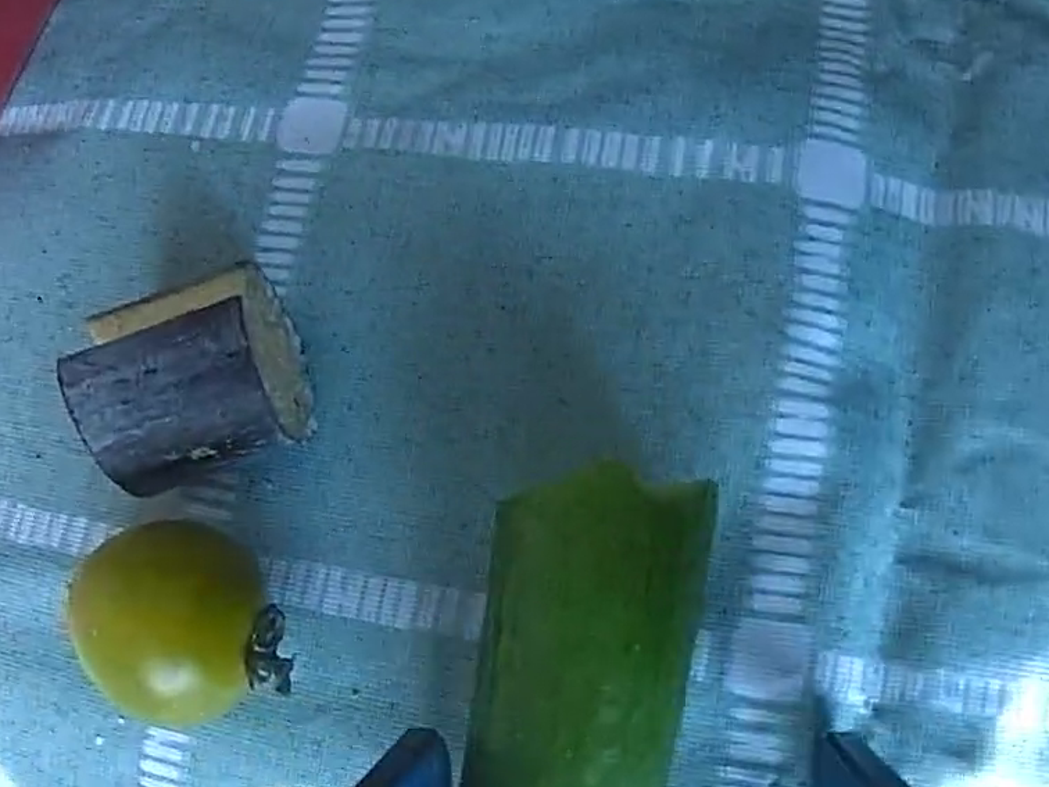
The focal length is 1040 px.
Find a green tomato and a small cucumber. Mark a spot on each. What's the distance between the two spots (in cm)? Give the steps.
Green tomato: at (174, 629), depth ≈ 15.1 cm
Small cucumber: at (597, 573), depth ≈ 14.8 cm
Gap in the image plane ≈ 6.8 cm
Depth gap = 15.1 − 14.8 = 0.3 cm
Total distance = √(gap in the image plane² + depth gap²) = √(6.8² + 0.3²) = 6.8 cm
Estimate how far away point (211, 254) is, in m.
0.19
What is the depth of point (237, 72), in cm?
20.0
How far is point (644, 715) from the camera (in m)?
0.15
